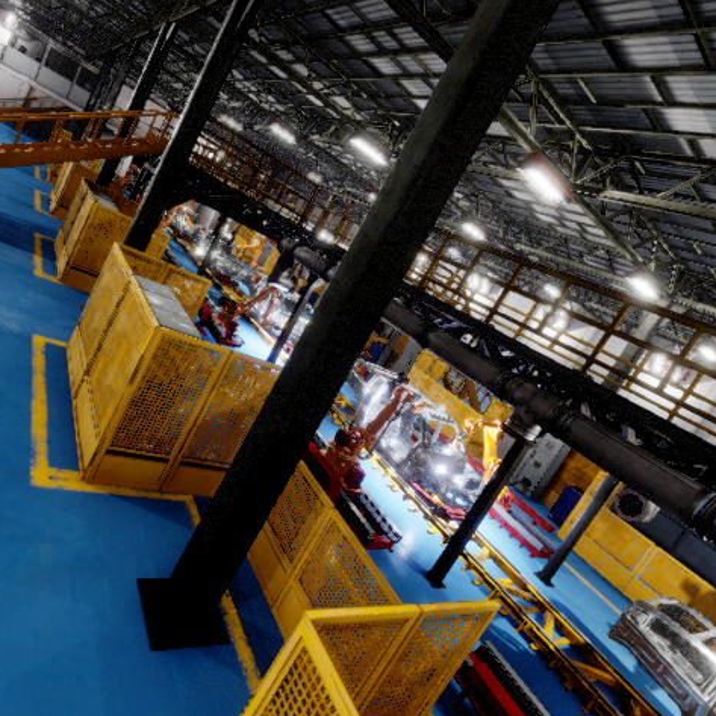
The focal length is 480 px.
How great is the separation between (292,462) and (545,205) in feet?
54.4

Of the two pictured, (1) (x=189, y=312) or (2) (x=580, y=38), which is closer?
(2) (x=580, y=38)

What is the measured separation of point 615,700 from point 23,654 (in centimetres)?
857

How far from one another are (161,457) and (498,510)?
9197mm

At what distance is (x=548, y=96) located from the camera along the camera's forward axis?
1023 cm

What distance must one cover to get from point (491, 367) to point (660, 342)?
1111 inches

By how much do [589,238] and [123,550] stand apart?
19.3 m

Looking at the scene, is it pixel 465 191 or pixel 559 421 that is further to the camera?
pixel 465 191

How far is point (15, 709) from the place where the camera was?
354 centimetres

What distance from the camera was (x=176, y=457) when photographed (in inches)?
259

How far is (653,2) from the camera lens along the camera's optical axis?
6835 mm

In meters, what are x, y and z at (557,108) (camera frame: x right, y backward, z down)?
(4.30, -10.53, -5.44)

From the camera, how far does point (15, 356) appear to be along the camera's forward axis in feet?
25.2

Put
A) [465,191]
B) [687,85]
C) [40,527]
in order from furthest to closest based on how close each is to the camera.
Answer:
[465,191]
[687,85]
[40,527]

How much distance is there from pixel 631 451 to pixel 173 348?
19.5 feet

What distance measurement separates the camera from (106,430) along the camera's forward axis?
587 centimetres

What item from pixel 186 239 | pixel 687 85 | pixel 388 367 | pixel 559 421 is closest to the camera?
pixel 559 421

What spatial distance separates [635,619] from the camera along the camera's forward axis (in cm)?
729

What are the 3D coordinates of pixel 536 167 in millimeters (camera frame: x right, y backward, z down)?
(3899, -10714, -4219)

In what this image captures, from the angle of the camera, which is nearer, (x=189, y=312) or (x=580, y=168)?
(x=189, y=312)

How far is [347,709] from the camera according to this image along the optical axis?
7.53 ft

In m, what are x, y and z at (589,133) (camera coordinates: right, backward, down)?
(5.33, -11.32, -5.21)

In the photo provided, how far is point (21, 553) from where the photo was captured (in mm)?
4659
